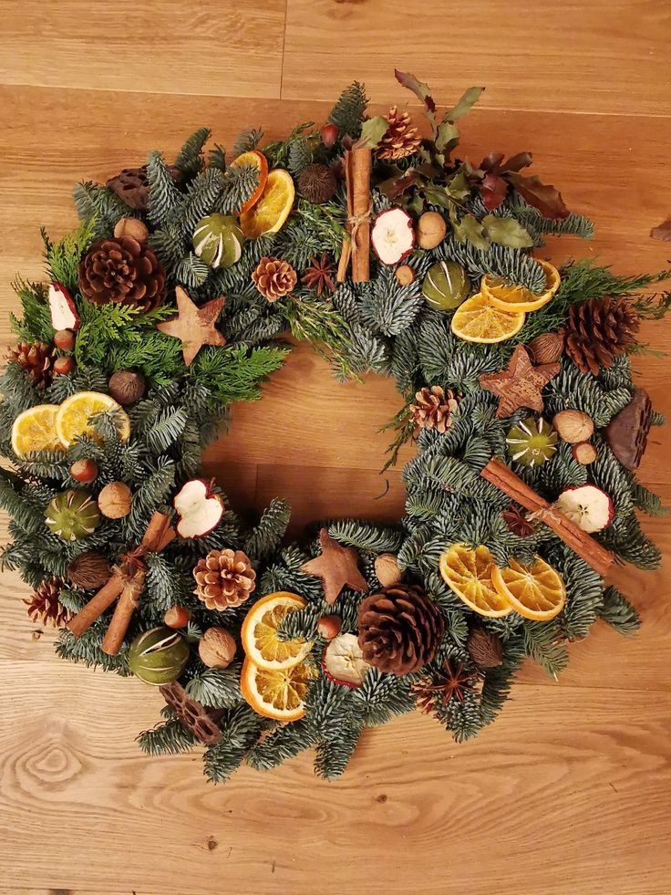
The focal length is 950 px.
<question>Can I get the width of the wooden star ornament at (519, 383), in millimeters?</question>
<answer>approximately 47 mm</answer>
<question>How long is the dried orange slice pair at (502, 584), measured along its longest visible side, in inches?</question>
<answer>approximately 3.5 in</answer>
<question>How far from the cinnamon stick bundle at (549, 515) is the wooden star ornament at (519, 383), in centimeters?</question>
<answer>approximately 9.3 cm</answer>
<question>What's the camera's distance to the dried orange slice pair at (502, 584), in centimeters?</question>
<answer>approximately 64.9 cm</answer>
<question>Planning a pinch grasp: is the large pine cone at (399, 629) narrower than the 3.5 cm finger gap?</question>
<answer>no</answer>
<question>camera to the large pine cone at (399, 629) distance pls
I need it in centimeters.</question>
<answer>approximately 63.6 cm</answer>
